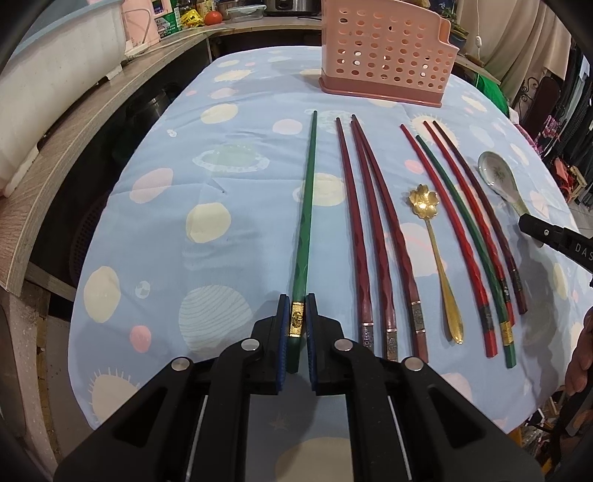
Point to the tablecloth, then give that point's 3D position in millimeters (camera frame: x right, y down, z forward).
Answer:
[155, 238], at (-106, -2, 149)

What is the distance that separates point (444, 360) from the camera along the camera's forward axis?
4.17 inches

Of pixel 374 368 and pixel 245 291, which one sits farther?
pixel 245 291

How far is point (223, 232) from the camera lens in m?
0.150

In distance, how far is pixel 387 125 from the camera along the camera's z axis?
21.3 centimetres

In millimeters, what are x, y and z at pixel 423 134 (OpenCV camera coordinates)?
(143, -120, 209)

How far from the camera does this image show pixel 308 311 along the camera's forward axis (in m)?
0.106

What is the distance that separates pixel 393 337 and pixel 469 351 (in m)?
0.062

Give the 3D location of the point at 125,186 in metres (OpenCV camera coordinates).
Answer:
(-0.172, -0.055, 0.178)

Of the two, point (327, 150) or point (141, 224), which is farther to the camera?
point (327, 150)

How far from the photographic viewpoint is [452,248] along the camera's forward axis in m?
0.143

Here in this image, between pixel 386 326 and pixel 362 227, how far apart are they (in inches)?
2.67

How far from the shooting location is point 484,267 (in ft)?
0.437

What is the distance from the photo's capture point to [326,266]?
13.9cm

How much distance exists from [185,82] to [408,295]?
2.445 ft

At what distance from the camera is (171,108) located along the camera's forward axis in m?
0.248

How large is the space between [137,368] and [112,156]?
2.040 feet

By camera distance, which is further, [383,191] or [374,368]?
[383,191]
